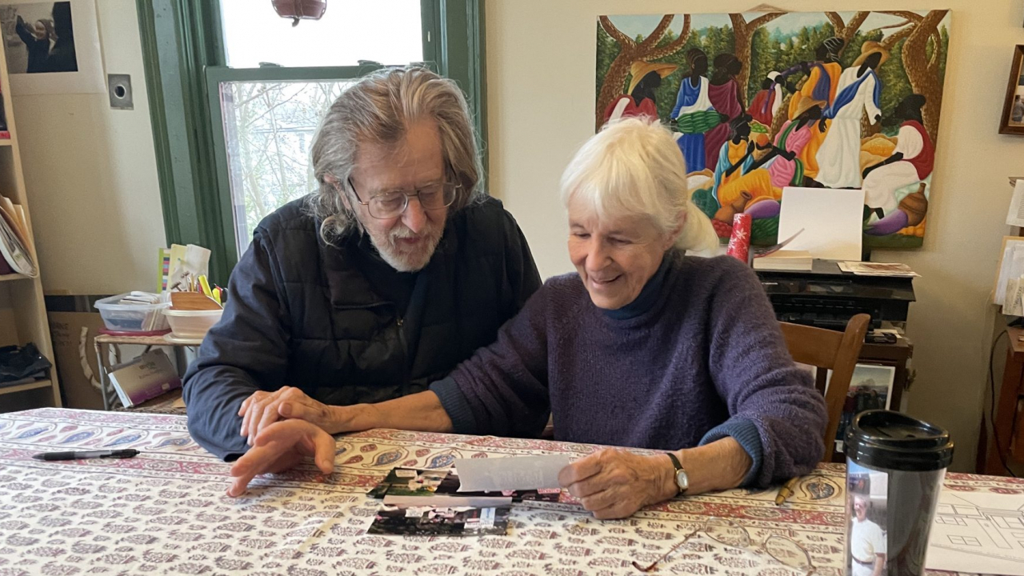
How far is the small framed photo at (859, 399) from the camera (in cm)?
219.1
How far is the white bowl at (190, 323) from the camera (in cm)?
247.3
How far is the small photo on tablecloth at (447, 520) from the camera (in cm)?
94.3
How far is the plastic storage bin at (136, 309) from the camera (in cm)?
262.1
